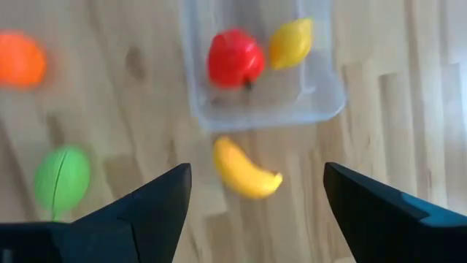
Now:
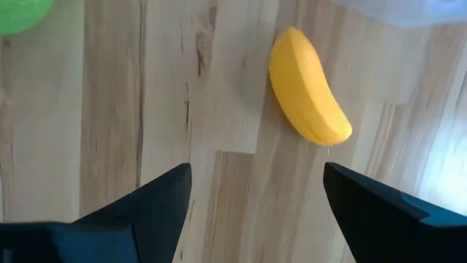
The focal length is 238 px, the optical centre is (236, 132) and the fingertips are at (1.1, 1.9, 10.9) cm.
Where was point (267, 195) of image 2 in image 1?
[245, 234]
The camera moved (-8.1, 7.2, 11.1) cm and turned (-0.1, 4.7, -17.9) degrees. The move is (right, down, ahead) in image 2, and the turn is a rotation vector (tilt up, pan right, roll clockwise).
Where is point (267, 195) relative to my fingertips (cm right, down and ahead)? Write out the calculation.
In image 1: (245, 234)
Lens distortion: small
Without the rotation = (245, 234) rotated by (0.1, -4.7, 17.9) degrees = (194, 229)
Parallax in x = 194 - 267 = -73 px
Pixels from centre = 194 - 236 = -42 px
Depth = (focal length × move right - pixels from centre × move ahead) / parallax = (238 × (-8.1) - (-42) × 11.1) / (-73) = (-1927.8 - (-466.2)) / (-73) = -1461.6 / (-73) = 20.0 cm
Right of the camera = (x - centre x) × depth / focal length = (267 - 236) × 20.0 / 238 = 2.6 cm
Down from the camera = (y - centre y) × depth / focal length = (195 - 132) × 20.0 / 238 = 5.3 cm
From the fingertips = (right, down, depth) - fingertips = (2.6, 5.3, 20.0) - (1.1, 1.9, 10.9) = (1.5, 3.4, 9.1) cm
Between the fingers? no
